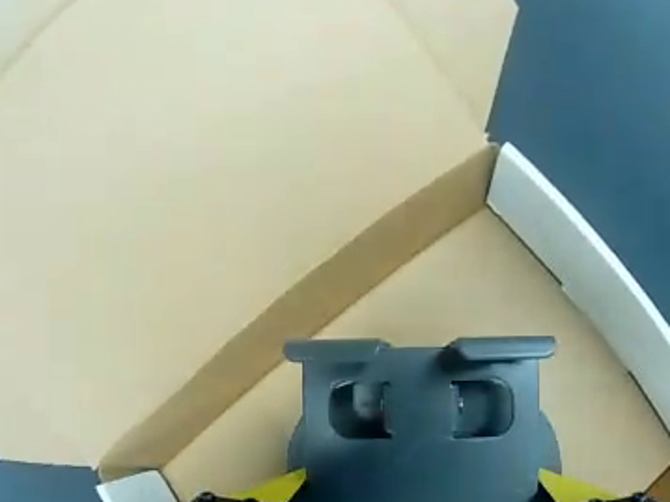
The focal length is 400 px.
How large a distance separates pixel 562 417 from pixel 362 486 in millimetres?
87

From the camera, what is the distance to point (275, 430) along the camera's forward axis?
14.8cm

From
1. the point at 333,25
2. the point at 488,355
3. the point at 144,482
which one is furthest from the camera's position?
the point at 144,482

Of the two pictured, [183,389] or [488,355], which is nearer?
[488,355]

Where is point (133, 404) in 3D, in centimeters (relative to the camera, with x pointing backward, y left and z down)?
(-12.1, 7.6, 4.9)

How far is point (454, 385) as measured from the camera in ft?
0.30

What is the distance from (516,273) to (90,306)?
160 mm

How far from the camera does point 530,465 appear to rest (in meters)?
0.08

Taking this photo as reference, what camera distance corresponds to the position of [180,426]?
0.455ft

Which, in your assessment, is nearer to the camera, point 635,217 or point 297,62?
point 297,62

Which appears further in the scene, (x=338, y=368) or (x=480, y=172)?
(x=480, y=172)

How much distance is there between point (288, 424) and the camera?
5.80 inches

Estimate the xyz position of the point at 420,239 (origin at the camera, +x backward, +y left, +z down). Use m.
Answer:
(-0.149, -0.033, -0.005)

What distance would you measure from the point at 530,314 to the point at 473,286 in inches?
1.02

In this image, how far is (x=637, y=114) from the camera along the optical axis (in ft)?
0.52

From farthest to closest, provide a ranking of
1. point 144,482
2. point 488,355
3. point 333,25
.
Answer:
1. point 144,482
2. point 333,25
3. point 488,355

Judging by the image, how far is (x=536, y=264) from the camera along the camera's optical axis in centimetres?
14.4

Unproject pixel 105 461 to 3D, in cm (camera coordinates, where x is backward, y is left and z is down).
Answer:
(-12.2, 9.8, 7.5)

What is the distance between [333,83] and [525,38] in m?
0.15

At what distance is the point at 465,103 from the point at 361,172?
0.04m

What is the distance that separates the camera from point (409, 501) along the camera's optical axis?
0.08 meters

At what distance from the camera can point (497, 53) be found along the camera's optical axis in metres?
0.12

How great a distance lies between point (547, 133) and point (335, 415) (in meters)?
0.16
